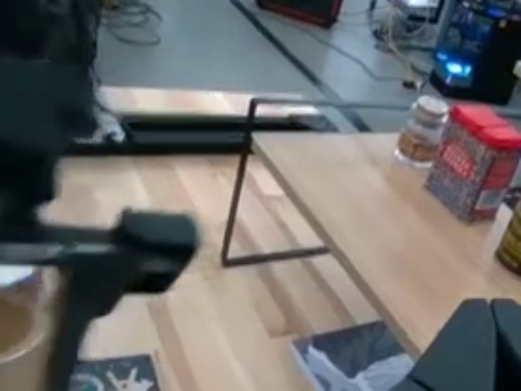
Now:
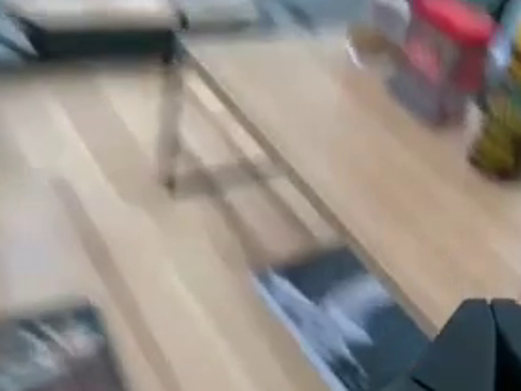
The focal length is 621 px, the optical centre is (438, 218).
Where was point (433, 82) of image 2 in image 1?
[467, 182]
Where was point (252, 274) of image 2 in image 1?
[291, 344]
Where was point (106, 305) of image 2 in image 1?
[160, 358]
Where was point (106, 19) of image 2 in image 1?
[189, 115]
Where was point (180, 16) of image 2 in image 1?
[250, 112]
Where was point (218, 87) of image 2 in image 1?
[277, 172]
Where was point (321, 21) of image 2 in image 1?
[377, 127]
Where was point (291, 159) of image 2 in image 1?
[336, 238]
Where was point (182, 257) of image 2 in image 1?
[231, 324]
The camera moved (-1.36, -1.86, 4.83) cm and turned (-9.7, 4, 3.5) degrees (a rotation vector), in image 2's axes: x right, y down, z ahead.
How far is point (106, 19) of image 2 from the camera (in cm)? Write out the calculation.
Same point in image 1: (189, 115)
Lens distortion: small
Without the rotation = (189, 115) rotated by (9.7, -4, -3.5) degrees = (115, 16)
Shift in x = 115 - 106 = 9 px, too small to triangulate
Estimated depth ≈ 71.2 cm
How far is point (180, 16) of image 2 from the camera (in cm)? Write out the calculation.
Same point in image 1: (250, 112)
Lens distortion: small
Without the rotation = (250, 112) rotated by (9.7, -4, -3.5) degrees = (182, 9)
Shift in y = 9 - 16 = -7 px, too small to triangulate
Estimated depth ≈ 77.3 cm
